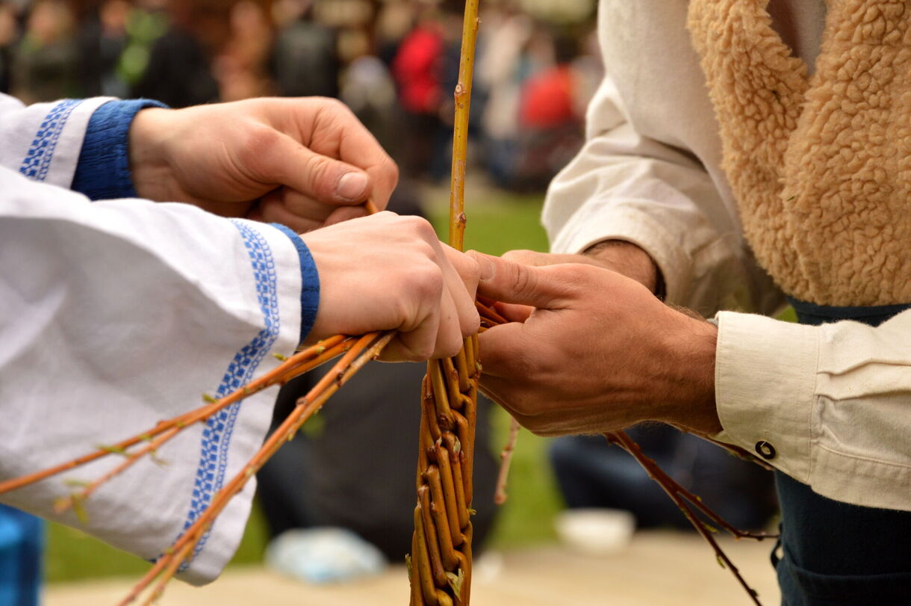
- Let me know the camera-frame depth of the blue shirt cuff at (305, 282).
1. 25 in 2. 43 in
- 2.
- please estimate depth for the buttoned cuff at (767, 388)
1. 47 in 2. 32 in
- 1.
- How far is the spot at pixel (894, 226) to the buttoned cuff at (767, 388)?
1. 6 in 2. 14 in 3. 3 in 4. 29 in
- 1.
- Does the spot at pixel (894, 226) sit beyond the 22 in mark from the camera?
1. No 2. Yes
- 2.
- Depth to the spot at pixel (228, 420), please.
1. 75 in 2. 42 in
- 2.
